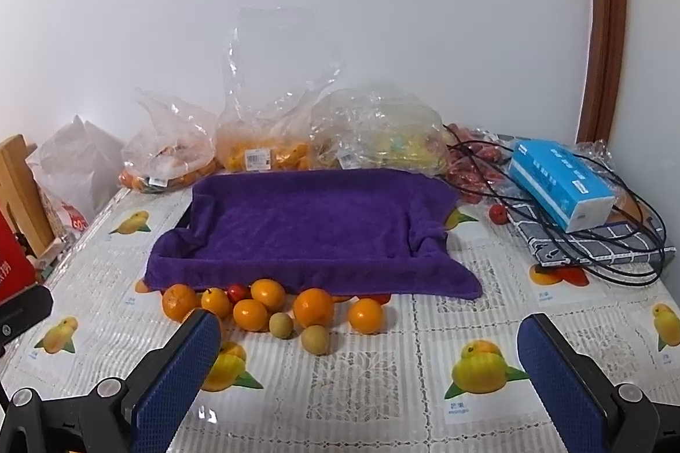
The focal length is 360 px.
Slicing the image top to bottom at a point between the small red fruit at (498, 214) and the larger orange at (311, 305), would the larger orange at (311, 305) be in the right or left half? Left.
Is the small red fruit at (498, 214) less or more of a hazard to an arm working on the left side of the view than to one on the right? Less.
If both sat the same distance from one lamp, which of the larger orange at (311, 305) or the blue box at (559, 180) would cast the smaller shadow? The larger orange.
Shooting from very close at one fixed distance, which of the blue box at (559, 180) or the larger orange at (311, 305) would need more photos stitched together to cover all of it? The blue box.
